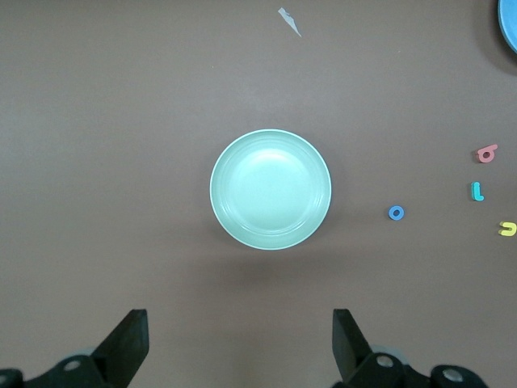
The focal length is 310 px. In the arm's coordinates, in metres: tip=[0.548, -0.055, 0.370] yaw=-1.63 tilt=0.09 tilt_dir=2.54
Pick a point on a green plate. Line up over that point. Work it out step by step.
Green plate: at (270, 182)
Spot straight below the gripper: (265, 198)
Error right in the image ≈ 0.009 m
Error up in the image ≈ 0.027 m
Image right, in the arm's axes = (cos(yaw), sin(yaw)) = (cos(-1.63), sin(-1.63)) = (-0.059, -0.998)
Image up, in the arm's axes = (-sin(yaw), cos(yaw)) = (0.998, -0.059)
Move = error right · image right + error up · image up = 0.009 · (-0.059, -0.998) + 0.027 · (0.998, -0.059) = (0.026, -0.011) m
Goal = tip + move = (0.548, -0.055) + (0.026, -0.011) = (0.574, -0.066) m
Distance to move = √(0.026² + (-0.011)²) = 0.028 m
Lined up already (within 0.02 m)? 0.028 ≥ 0.02, so no
